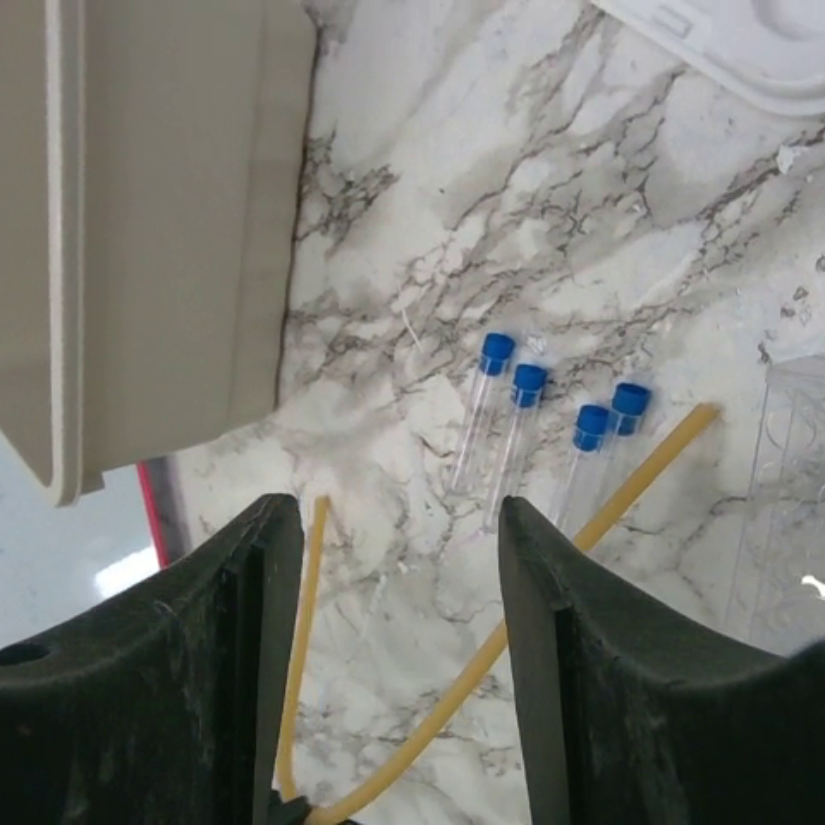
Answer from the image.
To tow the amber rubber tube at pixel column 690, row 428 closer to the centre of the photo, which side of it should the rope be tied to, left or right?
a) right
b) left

b)

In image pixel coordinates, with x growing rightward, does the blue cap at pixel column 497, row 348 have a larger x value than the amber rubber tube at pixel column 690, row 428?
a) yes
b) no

b)

